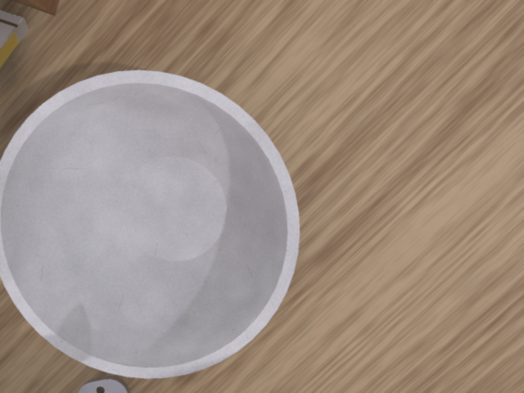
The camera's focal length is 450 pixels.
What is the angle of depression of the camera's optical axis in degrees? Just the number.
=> 83
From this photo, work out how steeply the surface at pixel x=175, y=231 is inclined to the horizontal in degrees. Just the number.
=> 0
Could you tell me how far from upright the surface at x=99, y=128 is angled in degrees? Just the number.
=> 33
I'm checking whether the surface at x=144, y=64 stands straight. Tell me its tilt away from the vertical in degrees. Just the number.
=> 90
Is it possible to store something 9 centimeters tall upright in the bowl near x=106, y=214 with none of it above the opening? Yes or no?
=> no
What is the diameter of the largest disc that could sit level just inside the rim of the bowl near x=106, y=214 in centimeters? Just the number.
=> 10
